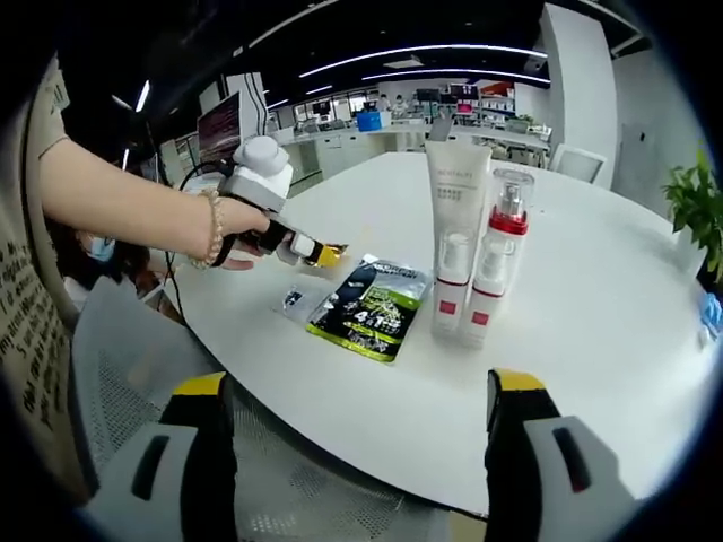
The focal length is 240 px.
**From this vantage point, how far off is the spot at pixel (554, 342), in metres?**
0.194 metres

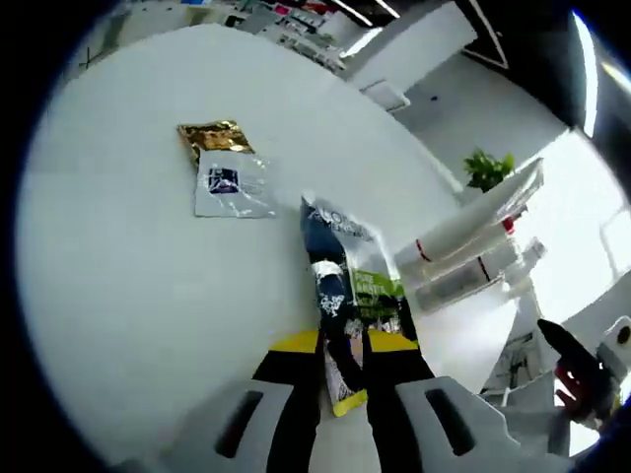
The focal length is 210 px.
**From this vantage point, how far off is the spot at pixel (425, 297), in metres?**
0.201 metres

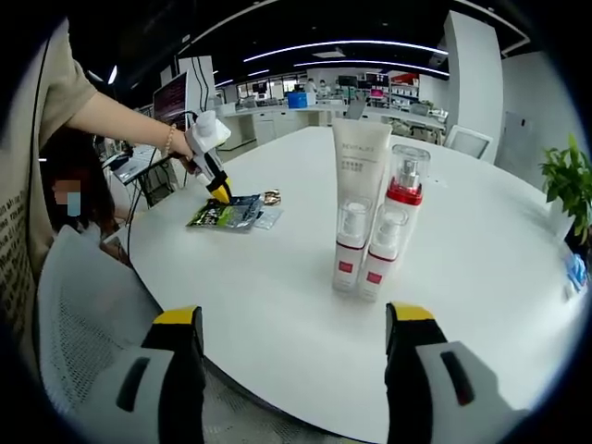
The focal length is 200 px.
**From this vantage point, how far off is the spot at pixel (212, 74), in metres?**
3.145 metres

